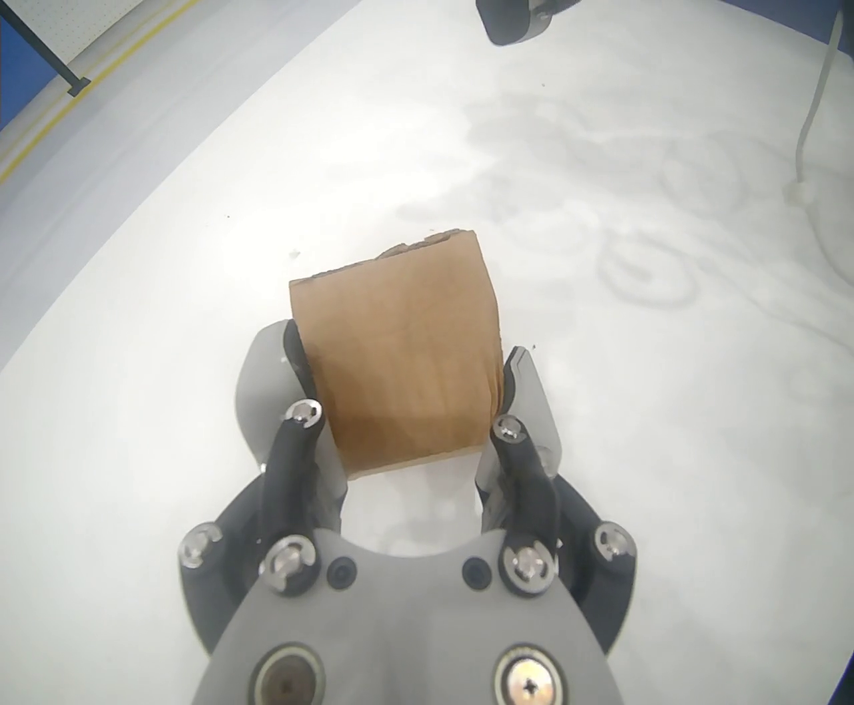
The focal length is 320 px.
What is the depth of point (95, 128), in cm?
152.6
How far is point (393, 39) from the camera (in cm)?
31.3
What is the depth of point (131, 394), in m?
0.239
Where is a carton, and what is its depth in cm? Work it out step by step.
Pixel: (401, 353)
Edges: (379, 256), (440, 456)
Size in pixels = sqrt((440 - 379)^2 + (456 - 256)^2) = 209 px
Physical size ≈ 7.8 cm
Distance = focal length * physical size / size in pixels = 320 * 7.8 / 209 = 11.9 cm
